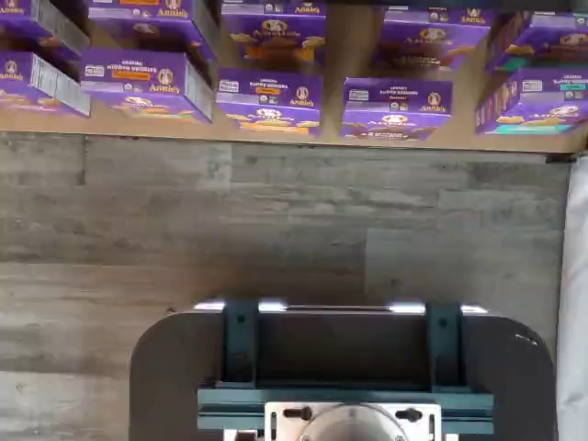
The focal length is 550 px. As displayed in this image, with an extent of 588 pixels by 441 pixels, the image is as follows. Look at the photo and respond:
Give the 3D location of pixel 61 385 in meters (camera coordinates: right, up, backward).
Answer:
(-0.433, -0.278, -1.004)

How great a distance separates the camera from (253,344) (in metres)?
0.625

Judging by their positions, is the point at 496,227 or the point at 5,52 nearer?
the point at 5,52

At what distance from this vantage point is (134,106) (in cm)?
79.9

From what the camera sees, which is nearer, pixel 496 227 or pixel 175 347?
pixel 175 347

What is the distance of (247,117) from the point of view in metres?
0.797

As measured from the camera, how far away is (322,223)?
993mm

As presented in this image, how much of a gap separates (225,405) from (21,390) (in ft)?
1.938

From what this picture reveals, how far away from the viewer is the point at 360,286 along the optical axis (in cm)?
99.1

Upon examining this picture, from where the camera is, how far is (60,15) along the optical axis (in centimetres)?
81.4

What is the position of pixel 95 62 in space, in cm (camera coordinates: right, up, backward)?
(-26.7, 21.8, -72.2)

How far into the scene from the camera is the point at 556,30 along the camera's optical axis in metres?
0.725

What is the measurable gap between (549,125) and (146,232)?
690mm

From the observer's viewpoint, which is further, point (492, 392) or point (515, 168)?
point (515, 168)

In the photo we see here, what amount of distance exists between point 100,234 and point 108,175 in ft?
0.350

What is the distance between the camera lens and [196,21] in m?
0.753

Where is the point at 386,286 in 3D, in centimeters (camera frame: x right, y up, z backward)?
(15.1, -9.9, -99.0)

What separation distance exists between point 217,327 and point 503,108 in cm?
49.2

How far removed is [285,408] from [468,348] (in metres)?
0.231

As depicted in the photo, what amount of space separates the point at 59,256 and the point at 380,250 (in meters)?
0.579

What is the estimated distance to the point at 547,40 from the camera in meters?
0.759
